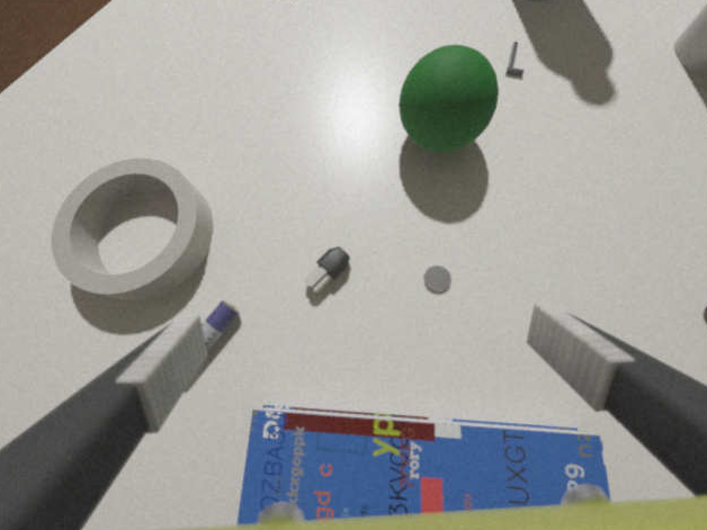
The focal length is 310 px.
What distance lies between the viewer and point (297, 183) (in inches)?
9.63

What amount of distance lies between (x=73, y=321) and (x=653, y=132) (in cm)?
45.7

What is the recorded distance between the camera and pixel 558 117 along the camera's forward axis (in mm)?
252

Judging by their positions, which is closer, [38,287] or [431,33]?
[38,287]

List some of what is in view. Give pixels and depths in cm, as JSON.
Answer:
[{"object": "ball", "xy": [448, 98], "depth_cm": 19.0}, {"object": "plug", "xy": [328, 268], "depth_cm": 21.1}, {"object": "battery", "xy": [218, 322], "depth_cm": 20.3}, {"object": "coin", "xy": [437, 278], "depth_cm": 21.6}, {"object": "hex key", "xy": [511, 62], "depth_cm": 26.4}]

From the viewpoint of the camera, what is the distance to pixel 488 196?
235 millimetres

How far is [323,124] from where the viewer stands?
10.22 inches

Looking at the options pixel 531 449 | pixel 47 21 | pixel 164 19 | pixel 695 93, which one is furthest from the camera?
pixel 47 21

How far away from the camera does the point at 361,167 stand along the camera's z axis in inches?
9.70

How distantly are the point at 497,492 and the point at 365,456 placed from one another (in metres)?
0.071

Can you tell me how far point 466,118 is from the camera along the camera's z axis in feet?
0.644

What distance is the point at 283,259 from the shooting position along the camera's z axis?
22.7cm

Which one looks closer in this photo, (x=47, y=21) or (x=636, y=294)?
(x=636, y=294)

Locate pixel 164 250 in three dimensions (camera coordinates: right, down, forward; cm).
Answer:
(-12.6, -1.0, 20.7)

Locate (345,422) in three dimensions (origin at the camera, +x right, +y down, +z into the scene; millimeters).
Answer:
(-5, 89, 177)

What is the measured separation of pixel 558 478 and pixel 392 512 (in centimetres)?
9.0

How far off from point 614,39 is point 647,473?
334 mm

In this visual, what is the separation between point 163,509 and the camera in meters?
0.186
